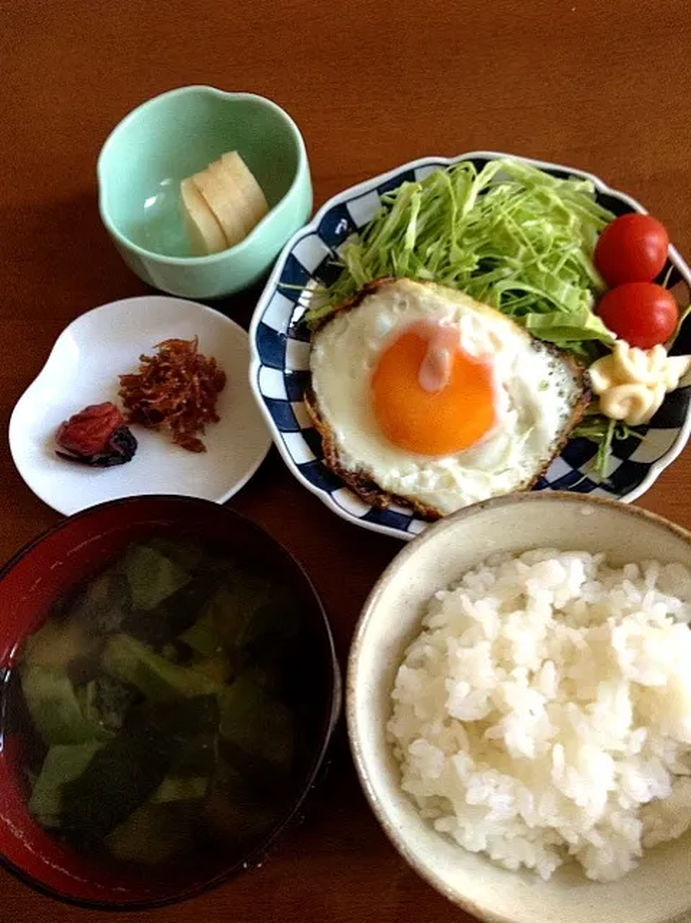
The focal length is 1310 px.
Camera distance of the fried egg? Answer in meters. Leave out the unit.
0.49
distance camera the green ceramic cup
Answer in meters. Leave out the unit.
0.55
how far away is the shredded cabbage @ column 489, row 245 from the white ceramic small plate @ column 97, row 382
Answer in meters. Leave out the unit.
0.17
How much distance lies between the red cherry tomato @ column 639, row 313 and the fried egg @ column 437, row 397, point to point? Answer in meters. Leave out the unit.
0.08
